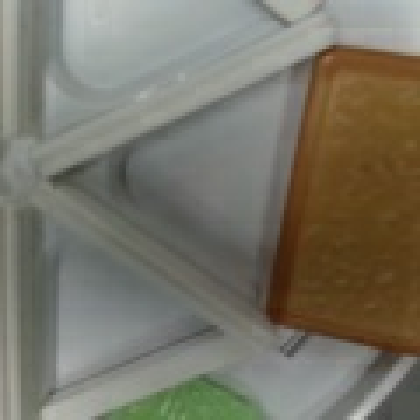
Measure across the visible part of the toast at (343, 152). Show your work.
Physical size ≈ 8.2 cm
Edge pixels: (343, 50), (343, 337)
Size in the image = 337 - 50 = 287 px
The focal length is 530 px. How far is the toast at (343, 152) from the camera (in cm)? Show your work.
Distance from the camera = focal length × physical size / size in the image = 530 × 8.2 / 287 = 15.1 cm
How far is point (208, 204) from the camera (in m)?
0.164
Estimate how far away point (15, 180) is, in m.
0.145
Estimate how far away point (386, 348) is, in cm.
15.9
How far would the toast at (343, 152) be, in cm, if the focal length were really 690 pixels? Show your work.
Distance from the camera = focal length × physical size / size in the image = 690 × 8.2 / 287 = 19.7 cm
